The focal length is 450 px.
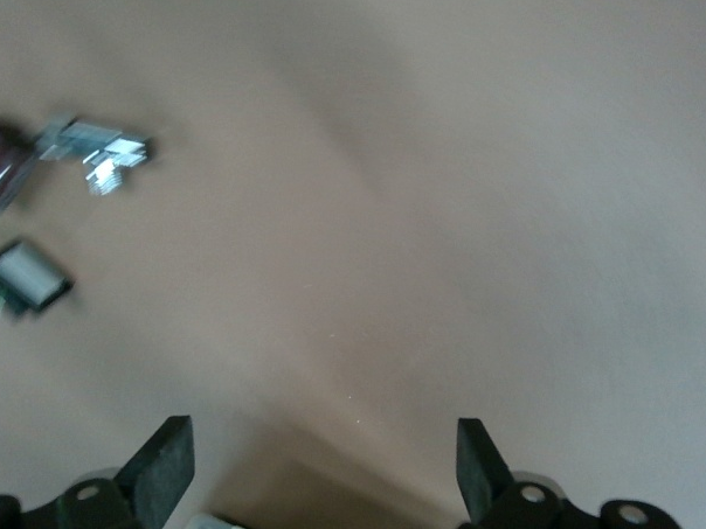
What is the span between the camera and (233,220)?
288 millimetres

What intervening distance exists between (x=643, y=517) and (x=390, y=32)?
0.21 meters

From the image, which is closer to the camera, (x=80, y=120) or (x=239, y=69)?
(x=239, y=69)

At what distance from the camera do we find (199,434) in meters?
0.40

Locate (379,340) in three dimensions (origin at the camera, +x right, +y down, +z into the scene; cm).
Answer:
(1.8, 5.3, 31.4)

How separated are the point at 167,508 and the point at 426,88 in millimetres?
211

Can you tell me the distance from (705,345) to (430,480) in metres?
0.23

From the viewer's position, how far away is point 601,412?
31.2cm

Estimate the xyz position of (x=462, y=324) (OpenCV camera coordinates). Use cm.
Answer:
(7.2, 3.9, 29.6)

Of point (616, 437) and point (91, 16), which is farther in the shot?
point (616, 437)

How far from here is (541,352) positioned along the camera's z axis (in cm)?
29.6

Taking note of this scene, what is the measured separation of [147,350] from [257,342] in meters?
0.10

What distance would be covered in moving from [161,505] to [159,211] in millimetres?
211

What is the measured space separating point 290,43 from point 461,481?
0.21m

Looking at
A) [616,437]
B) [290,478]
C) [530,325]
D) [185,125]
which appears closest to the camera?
[185,125]

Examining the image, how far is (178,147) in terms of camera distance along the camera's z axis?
0.27 m

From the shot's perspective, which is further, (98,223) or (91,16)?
(98,223)

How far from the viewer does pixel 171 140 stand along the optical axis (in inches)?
10.59

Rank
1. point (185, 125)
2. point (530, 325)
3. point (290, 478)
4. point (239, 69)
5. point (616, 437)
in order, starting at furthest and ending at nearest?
point (290, 478) > point (616, 437) > point (530, 325) > point (185, 125) > point (239, 69)

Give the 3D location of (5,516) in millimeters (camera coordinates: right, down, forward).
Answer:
(-74, 54, 95)

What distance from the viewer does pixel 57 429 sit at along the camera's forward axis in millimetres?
436

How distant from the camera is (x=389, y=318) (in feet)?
1.00

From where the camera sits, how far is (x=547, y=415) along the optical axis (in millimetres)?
321
